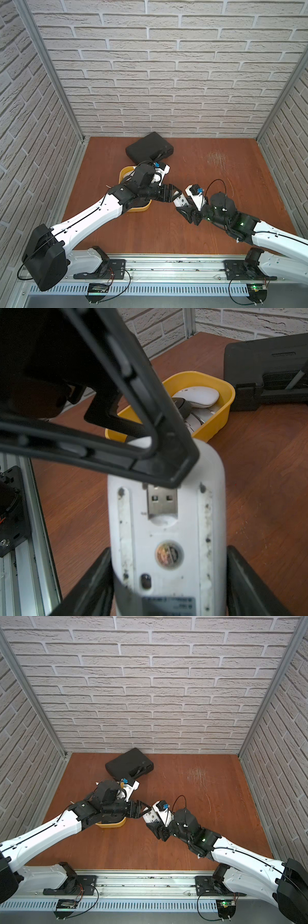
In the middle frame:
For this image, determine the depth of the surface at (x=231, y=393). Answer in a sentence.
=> In this image, the depth of the surface at (x=231, y=393) is roughly 312 mm.
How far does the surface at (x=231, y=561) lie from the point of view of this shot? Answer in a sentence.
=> From the viewpoint of this photo, the surface at (x=231, y=561) is 79 mm away.
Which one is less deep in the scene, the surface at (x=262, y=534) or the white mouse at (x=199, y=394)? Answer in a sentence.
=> Of the surface at (x=262, y=534) and the white mouse at (x=199, y=394), nearest the camera position is the surface at (x=262, y=534).
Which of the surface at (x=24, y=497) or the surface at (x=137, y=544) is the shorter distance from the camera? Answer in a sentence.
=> Comparing how far the surface at (x=24, y=497) and the surface at (x=137, y=544) are from the camera, the nearer is the surface at (x=137, y=544).
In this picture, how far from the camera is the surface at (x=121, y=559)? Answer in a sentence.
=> The range from the camera to the surface at (x=121, y=559) is 72 mm.
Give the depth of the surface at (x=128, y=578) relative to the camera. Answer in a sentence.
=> The range from the camera to the surface at (x=128, y=578) is 72 mm.
